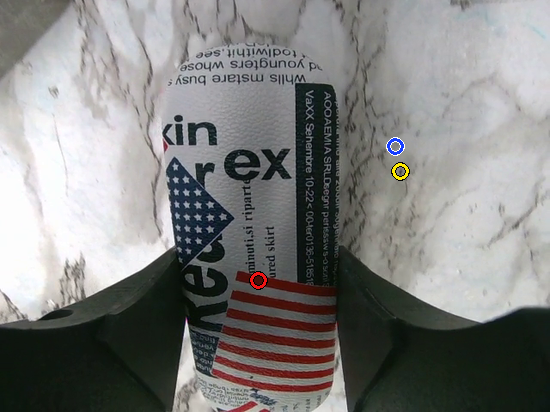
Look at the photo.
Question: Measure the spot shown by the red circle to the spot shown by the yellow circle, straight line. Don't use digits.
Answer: seven centimetres

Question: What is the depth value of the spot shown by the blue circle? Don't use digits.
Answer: fourteen centimetres

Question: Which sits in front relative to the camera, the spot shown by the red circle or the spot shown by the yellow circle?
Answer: the spot shown by the red circle

